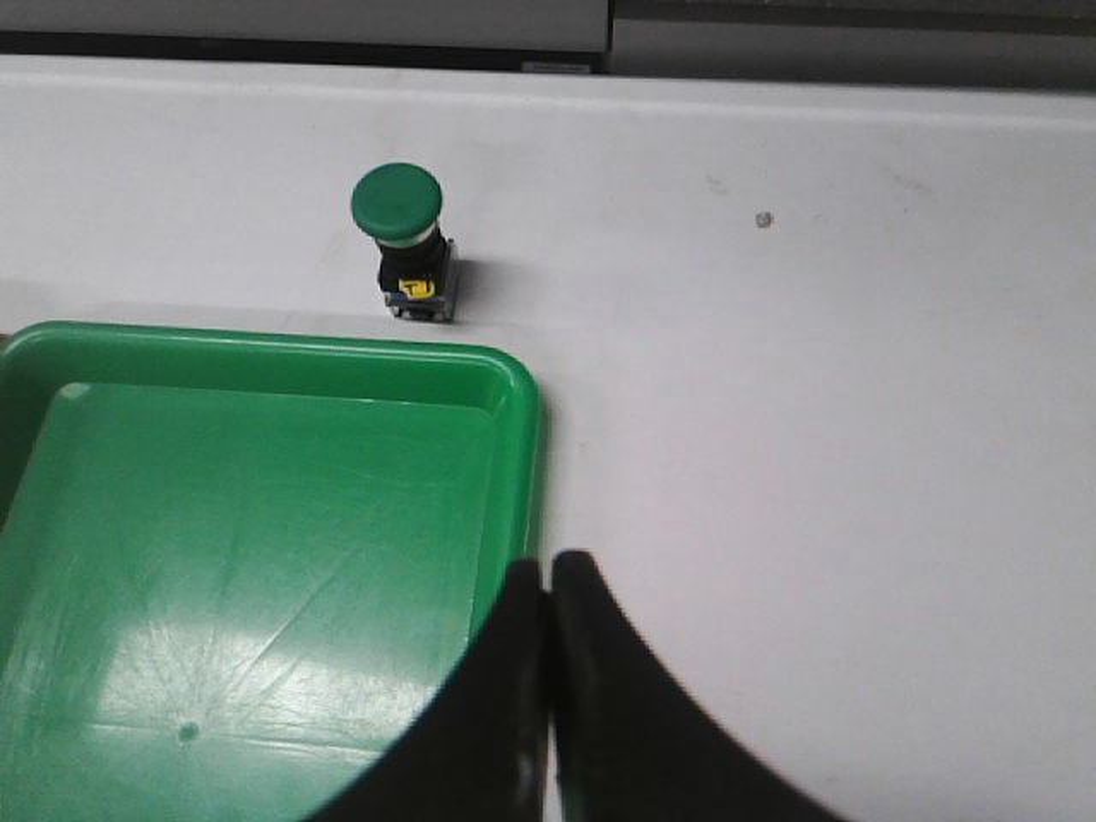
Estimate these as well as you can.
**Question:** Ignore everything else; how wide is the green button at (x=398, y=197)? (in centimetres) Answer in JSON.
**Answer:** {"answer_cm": 4}

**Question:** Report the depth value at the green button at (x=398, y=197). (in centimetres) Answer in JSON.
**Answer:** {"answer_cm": 35}

